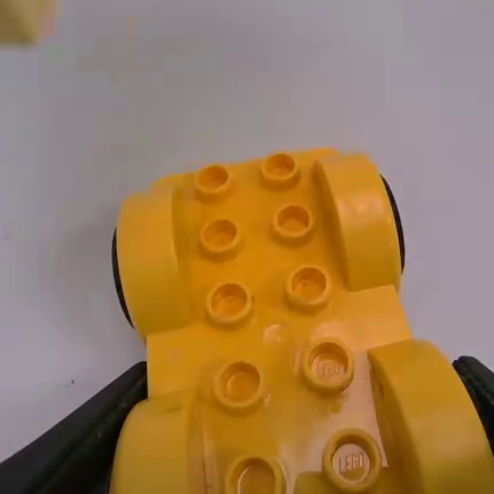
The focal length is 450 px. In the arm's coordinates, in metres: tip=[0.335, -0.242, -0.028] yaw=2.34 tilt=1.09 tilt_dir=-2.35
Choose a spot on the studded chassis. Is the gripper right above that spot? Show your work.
Studded chassis: at (264, 305)
Spot straight below the gripper: (305, 385)
Gap right in the image ~ -0.007 m
Gap up in the image ~ 0.010 m
Image right, in the arm's axes = (cos(yaw), sin(yaw)) = (cos(2.34), sin(2.34)) = (-0.696, 0.718)
Image up, in the arm's axes = (-sin(yaw), cos(yaw)) = (-0.718, -0.696)
Move = gap right * image right + gap up * image up = -0.007 * (-0.696, 0.718) + 0.010 * (-0.718, -0.696) = (-0.002, -0.012) m
New position = tip + move = (0.335, -0.242) + (-0.002, -0.012) = (0.333, -0.254) m
Length of the move = sqrt((-0.002)**2 + (-0.012)**2) = 0.012 m
Lined up (within 0.02 m)? 0.012 < 0.02, so yes
